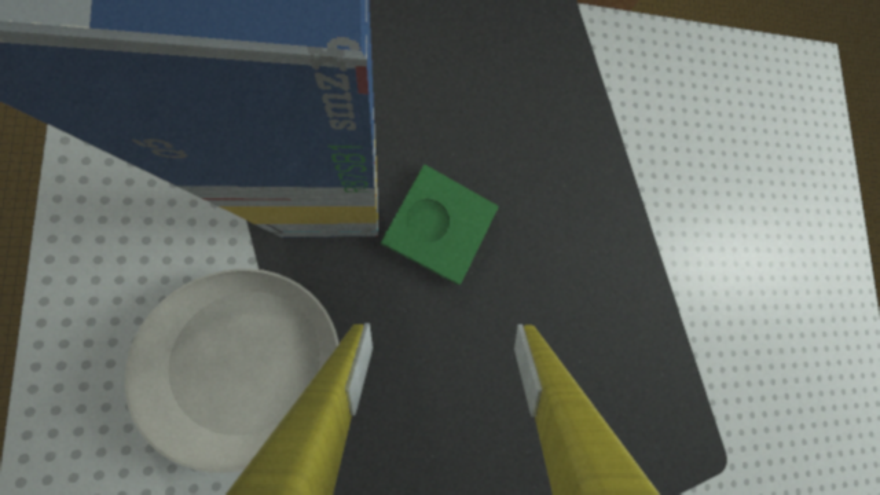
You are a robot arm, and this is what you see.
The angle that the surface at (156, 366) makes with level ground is 35°.
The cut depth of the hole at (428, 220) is 0.4cm.
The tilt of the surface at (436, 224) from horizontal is 0°.
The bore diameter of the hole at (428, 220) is 3.3cm.
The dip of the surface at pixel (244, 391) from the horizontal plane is 0°.
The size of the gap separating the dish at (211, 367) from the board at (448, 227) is 5.7cm.
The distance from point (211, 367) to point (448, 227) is 18.3cm.
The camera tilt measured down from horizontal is 78°.
